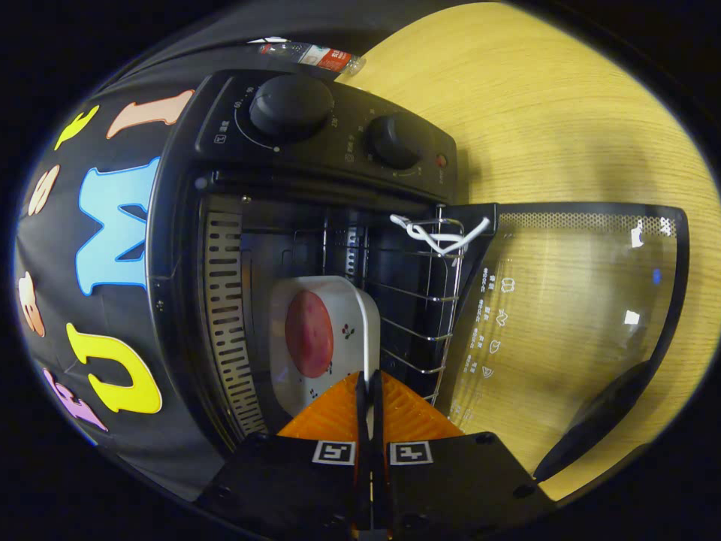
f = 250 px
Looking through the camera, the spot at x=380, y=410 is about 3.6 in away.
Taking depth into account, the spot at x=581, y=240 and the spot at x=222, y=169 are 7.2 in apart.
The distance separating the spot at x=499, y=301 and the spot at x=482, y=163 is roughly 4.5 in.
The distance separating the spot at x=278, y=149 and the spot at x=380, y=410 is roughly 5.3 in.
Seen from the camera, the spot at x=222, y=169 lies at a depth of 3.1 in.
